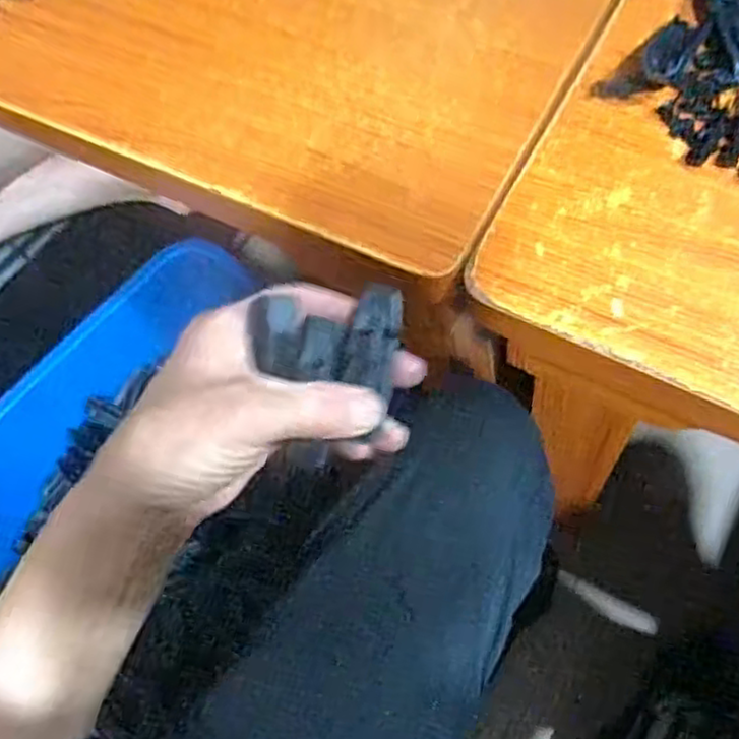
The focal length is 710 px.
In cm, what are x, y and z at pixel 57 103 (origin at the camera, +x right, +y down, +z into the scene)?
(-20.0, -17.0, 51.0)

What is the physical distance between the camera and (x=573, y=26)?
1.460 feet

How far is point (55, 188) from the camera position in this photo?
86.0 centimetres

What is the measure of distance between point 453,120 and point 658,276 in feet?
0.508

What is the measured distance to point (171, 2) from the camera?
1.724 feet

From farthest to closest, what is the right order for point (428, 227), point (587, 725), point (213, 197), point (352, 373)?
point (587, 725) → point (213, 197) → point (428, 227) → point (352, 373)

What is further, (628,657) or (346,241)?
(628,657)

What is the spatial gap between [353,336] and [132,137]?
0.239 metres

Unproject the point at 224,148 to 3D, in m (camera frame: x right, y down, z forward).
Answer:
(-0.085, -0.131, 0.458)

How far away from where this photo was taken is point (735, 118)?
1.273 feet

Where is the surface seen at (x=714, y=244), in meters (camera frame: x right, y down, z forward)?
(0.182, -0.065, 0.365)

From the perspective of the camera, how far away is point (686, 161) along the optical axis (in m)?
0.387

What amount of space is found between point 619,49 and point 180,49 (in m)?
0.281

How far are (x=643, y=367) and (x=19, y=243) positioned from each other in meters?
0.773

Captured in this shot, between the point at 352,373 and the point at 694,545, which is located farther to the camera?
the point at 694,545

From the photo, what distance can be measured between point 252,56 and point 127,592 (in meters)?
0.345

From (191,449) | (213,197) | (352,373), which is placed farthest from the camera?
(213,197)

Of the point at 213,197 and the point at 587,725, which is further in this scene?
the point at 587,725

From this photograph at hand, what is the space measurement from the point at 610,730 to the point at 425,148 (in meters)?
0.700

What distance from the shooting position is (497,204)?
1.307ft

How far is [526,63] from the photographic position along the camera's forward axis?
44.1 cm

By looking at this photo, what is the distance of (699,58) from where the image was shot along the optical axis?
40.8 centimetres

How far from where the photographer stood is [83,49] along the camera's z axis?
528mm
